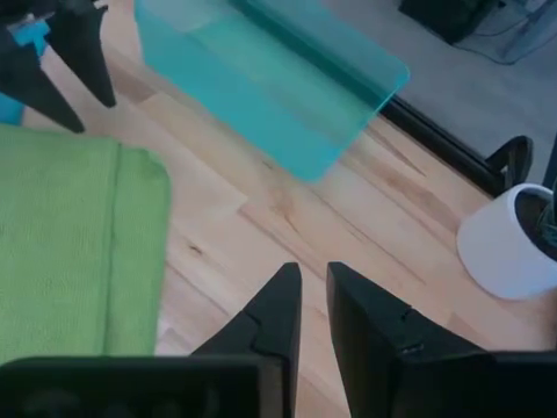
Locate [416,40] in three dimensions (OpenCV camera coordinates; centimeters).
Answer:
(88.3, -108.3, 241.1)

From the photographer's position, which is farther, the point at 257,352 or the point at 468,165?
the point at 468,165

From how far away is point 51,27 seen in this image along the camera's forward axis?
1.009 ft

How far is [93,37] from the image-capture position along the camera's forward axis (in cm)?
30.5

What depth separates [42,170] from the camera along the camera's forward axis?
309mm

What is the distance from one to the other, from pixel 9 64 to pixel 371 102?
1.256 ft

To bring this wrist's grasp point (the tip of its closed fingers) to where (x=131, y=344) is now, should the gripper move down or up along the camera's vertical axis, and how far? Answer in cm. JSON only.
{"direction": "down", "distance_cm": 7.6}

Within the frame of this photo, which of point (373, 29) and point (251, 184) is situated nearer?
point (251, 184)

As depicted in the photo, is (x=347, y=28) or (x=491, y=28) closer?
(x=347, y=28)

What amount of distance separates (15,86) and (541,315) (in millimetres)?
524

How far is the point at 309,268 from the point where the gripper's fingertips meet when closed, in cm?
23.3

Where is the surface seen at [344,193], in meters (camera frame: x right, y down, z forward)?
(0.069, -0.016, 0.400)

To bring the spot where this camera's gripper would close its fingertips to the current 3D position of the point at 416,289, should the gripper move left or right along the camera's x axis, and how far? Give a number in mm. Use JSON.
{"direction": "right", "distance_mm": 123}

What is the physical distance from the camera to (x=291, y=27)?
1.624 feet

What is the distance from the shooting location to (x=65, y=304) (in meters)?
0.26

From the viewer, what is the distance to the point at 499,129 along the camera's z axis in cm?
215.7

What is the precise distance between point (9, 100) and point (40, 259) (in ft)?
0.51

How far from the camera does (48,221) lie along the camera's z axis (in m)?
0.29

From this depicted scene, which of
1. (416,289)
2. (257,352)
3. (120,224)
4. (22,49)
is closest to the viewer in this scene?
(257,352)

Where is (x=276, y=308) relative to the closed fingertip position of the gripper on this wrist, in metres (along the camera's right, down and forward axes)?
(-0.010, 0.001, -0.035)

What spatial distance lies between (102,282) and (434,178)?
378 mm

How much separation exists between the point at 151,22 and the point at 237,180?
0.584ft

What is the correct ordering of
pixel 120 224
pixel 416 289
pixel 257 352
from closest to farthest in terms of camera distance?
pixel 257 352 → pixel 120 224 → pixel 416 289

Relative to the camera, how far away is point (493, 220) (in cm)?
37.0

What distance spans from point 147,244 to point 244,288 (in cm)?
8.6

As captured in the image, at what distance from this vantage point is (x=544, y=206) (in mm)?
369

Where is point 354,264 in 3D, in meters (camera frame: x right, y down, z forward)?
(0.072, 0.052, 0.356)
